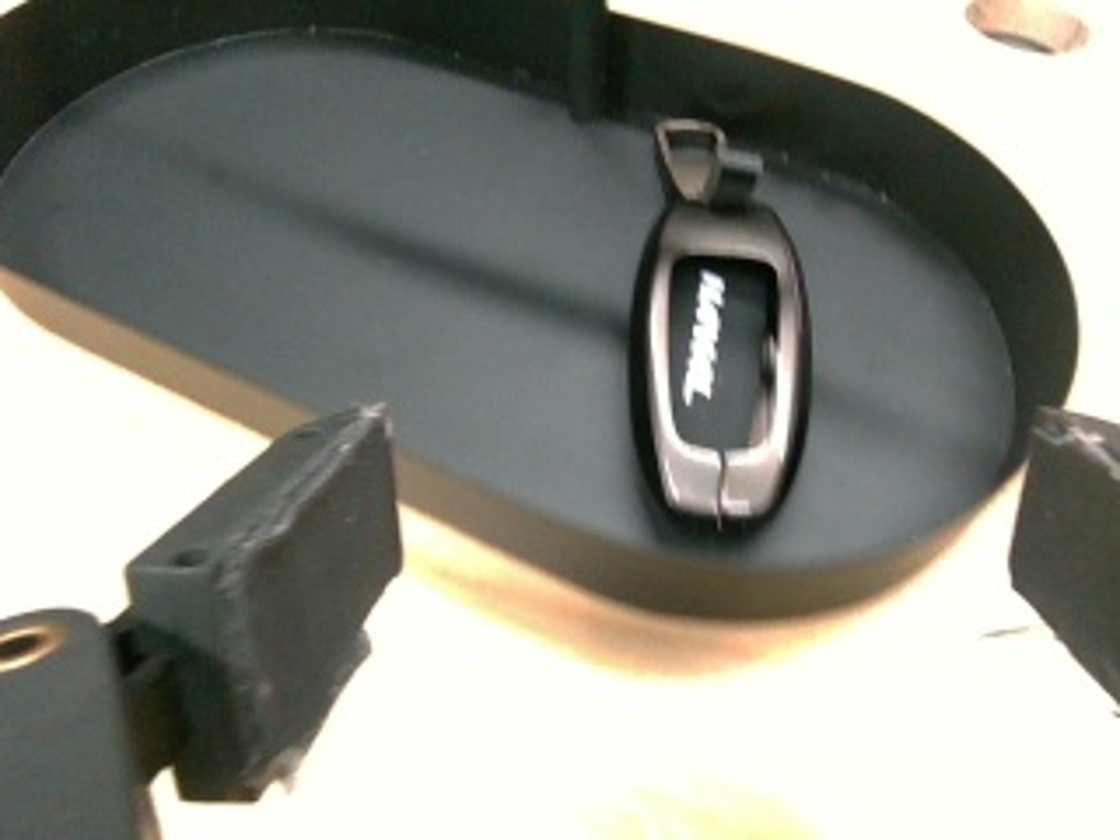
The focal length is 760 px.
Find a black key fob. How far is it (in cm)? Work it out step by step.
Position in the image: (719, 358)
Edges: (633, 319), (808, 330)
Apparent span = √((808 − 633)² + (330 − 319)²) = 175 px
True span ≈ 4.0 cm
Distance = focal length × true span / apparent span = 760 × 4.0 / 175 = 17.4 cm
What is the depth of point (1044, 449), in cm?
8.9
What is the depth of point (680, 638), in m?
0.152
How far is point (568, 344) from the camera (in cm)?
19.1
